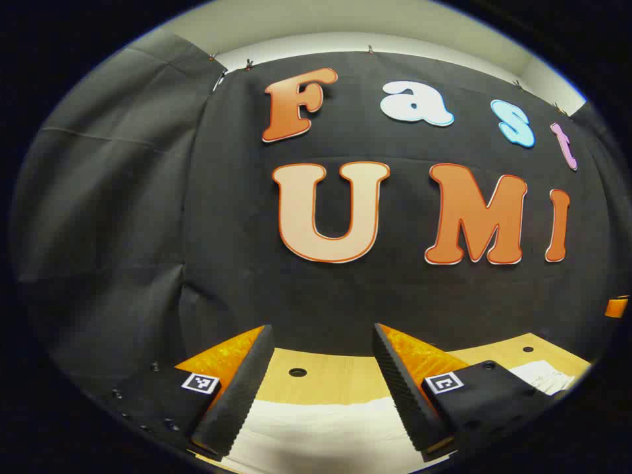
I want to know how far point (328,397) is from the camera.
15.4 inches
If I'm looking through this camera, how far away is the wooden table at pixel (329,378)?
18.9 inches
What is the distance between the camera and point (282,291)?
22.8 inches
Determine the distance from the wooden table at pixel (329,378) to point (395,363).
21.8 inches
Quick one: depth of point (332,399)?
15.1 inches
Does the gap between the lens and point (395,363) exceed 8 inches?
no
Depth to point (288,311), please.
22.8 inches
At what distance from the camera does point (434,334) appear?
20.0 inches
